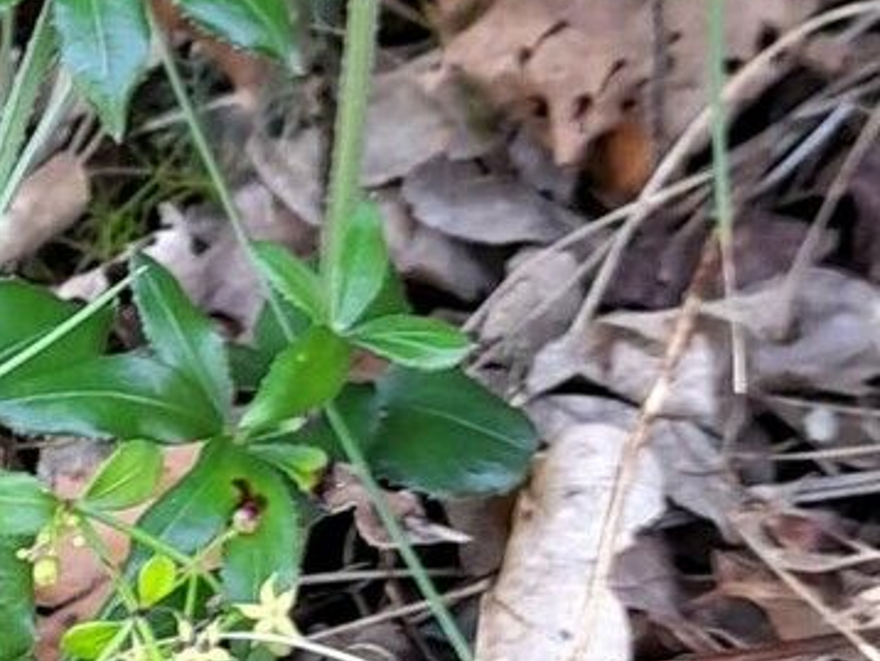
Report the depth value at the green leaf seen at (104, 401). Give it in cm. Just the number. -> 29.7
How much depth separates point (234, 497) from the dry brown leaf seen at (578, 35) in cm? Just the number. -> 6.9
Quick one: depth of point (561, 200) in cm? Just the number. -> 35.7
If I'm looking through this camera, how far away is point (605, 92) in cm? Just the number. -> 35.9
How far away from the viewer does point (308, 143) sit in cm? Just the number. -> 36.6
